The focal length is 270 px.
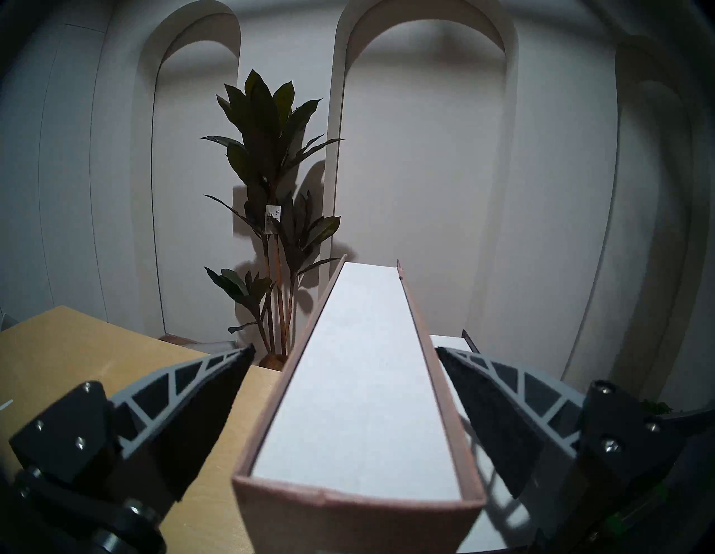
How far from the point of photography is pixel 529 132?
3.318ft

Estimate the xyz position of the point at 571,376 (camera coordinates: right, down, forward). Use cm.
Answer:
(129.1, 59.4, 139.1)

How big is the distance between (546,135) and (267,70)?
1.284 m

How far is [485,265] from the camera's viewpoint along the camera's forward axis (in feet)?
4.166

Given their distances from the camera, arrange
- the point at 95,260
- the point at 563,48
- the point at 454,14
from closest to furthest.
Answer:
the point at 563,48, the point at 454,14, the point at 95,260

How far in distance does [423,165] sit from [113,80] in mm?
2030

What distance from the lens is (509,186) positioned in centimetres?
108.5

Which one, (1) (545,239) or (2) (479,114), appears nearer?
(1) (545,239)

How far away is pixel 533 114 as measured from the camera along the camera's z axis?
38.90 inches

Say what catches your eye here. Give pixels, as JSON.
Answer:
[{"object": "brown book", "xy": [357, 387]}]

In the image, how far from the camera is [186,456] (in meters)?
0.067

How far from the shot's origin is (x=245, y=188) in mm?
1340

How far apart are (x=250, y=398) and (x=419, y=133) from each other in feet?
4.351

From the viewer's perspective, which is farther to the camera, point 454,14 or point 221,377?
point 454,14

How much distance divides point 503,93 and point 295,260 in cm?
126.7

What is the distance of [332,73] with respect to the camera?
44.03 inches

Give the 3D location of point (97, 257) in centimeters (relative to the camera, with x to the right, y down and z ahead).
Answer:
(-183.3, -12.7, 169.3)

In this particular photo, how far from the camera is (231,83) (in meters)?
1.390
